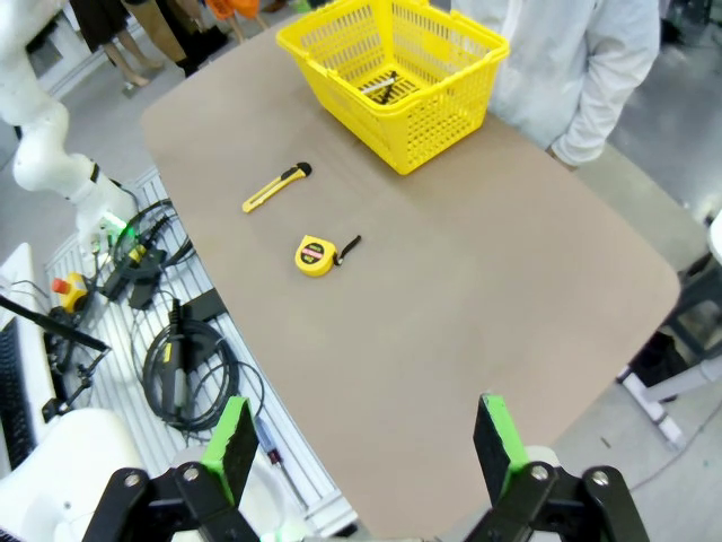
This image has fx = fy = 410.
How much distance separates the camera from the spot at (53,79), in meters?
From the viewpoint of this photo, the spot at (53,79) is 3.13 m away.
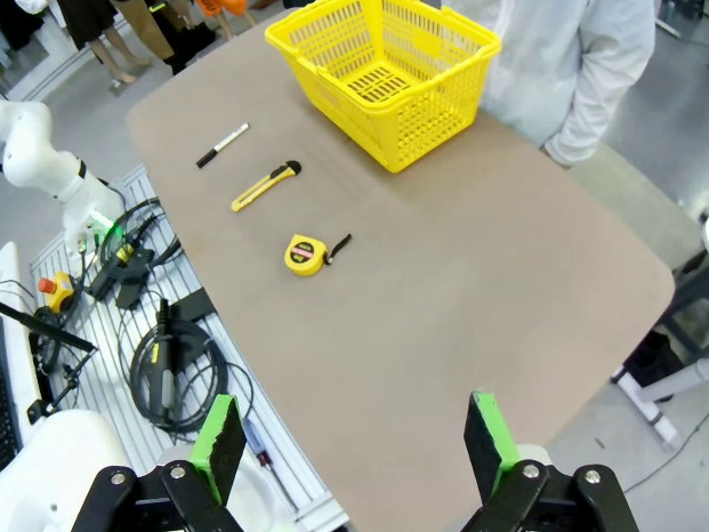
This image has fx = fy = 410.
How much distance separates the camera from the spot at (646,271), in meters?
From the viewpoint of this photo, the spot at (646,271) is 0.53 m away.
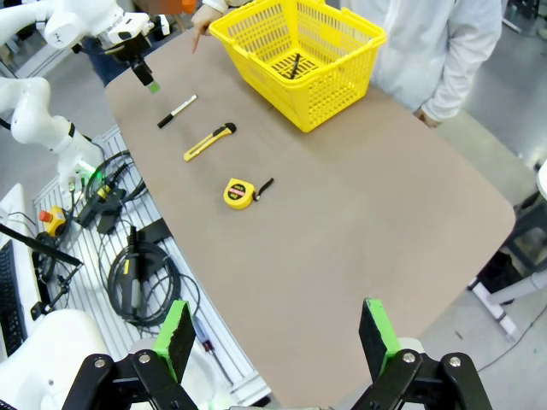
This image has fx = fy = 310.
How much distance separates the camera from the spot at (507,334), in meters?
From the viewpoint of this photo, the spot at (507,334) is 1.10 m away.
